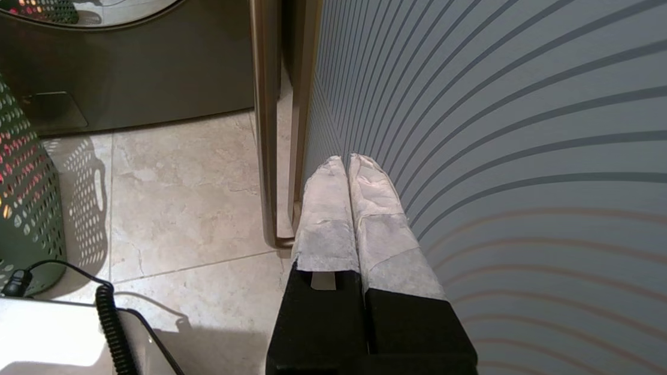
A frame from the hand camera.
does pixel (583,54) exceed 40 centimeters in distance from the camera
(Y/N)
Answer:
N
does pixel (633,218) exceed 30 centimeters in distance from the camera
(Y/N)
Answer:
N
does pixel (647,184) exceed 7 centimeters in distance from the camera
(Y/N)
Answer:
Y
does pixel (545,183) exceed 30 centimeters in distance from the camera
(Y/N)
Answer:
N
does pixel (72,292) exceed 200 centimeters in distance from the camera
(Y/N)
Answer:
N
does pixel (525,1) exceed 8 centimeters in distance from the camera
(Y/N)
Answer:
Y
